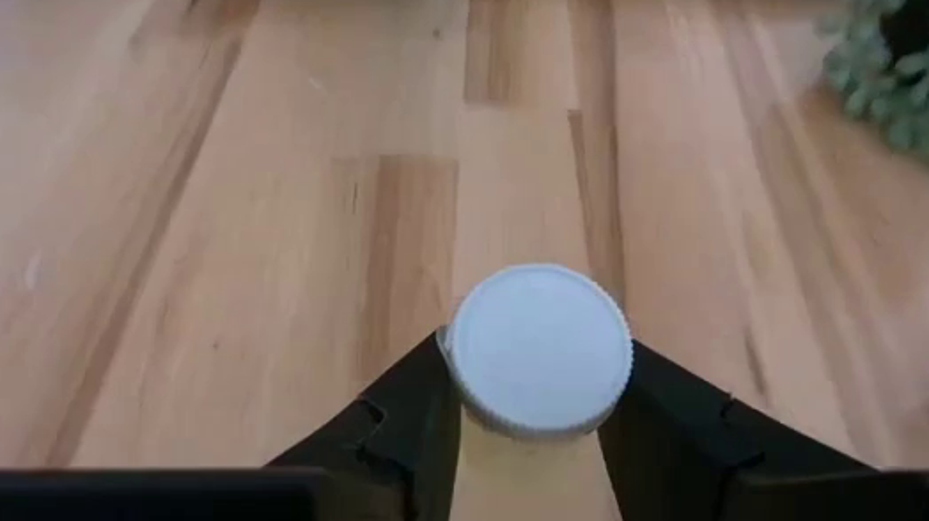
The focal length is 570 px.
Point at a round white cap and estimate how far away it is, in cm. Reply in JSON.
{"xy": [539, 337], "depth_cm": 8.4}
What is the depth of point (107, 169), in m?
0.196
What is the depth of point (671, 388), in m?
0.078
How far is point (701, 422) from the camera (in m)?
0.068
